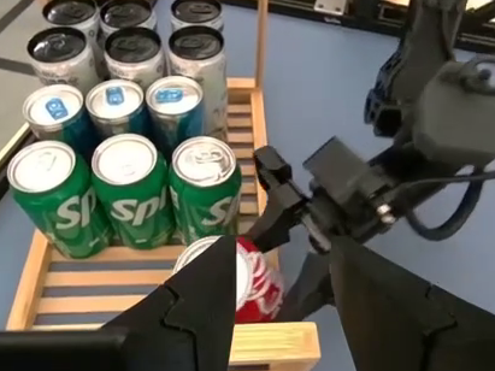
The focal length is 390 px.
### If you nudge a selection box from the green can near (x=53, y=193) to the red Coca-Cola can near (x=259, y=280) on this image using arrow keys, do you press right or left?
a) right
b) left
a) right

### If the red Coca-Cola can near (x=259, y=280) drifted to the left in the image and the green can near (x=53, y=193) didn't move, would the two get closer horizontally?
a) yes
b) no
a) yes

